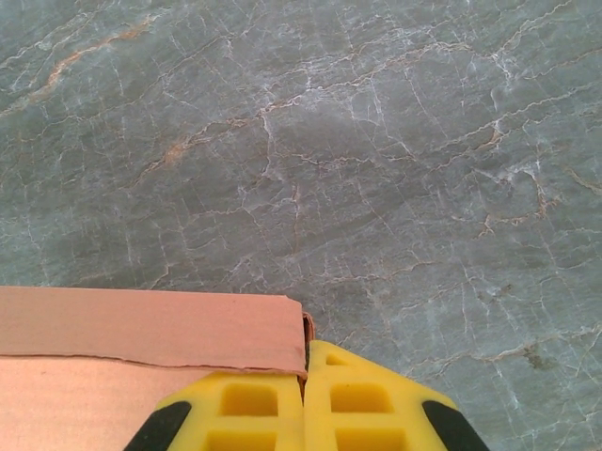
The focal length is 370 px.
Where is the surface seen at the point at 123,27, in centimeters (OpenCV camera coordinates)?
(-12.9, -13.9, 25.9)

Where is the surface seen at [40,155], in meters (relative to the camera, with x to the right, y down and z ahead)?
(-0.179, -0.046, 0.247)

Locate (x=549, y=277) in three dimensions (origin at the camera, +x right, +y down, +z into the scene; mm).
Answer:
(131, 30, 195)

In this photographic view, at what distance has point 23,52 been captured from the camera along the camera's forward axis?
10.46 inches

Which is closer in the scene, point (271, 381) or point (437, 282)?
point (271, 381)

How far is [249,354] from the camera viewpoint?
0.287ft

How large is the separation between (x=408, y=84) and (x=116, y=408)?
0.218 meters

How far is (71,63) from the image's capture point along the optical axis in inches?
10.19

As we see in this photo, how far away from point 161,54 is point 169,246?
0.439 feet

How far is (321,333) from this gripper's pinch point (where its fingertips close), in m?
0.114

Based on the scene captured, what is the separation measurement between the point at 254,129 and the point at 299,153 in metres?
0.034

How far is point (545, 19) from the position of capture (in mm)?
223

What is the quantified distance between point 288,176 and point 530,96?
15.0 centimetres

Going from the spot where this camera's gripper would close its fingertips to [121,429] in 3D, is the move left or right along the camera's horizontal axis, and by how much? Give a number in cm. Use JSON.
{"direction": "left", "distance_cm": 5.1}

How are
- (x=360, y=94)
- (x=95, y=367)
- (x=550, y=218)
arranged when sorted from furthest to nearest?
(x=360, y=94) > (x=550, y=218) > (x=95, y=367)

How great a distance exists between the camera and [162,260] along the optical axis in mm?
223

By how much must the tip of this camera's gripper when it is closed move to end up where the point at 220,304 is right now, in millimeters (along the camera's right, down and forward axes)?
(-25, -11, 16)

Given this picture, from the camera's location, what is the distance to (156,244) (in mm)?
225

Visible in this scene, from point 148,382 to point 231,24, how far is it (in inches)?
9.21

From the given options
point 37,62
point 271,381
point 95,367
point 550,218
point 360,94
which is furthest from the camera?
point 37,62

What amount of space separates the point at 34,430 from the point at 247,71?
213mm

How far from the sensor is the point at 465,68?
223 millimetres

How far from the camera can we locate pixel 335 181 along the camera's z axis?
0.718 feet

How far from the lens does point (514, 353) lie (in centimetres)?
19.0

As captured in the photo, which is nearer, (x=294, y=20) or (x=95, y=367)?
(x=95, y=367)

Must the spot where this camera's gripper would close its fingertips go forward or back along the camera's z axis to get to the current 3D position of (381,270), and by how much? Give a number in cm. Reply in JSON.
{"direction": "forward", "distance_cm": 11.3}

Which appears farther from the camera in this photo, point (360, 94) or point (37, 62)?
point (37, 62)
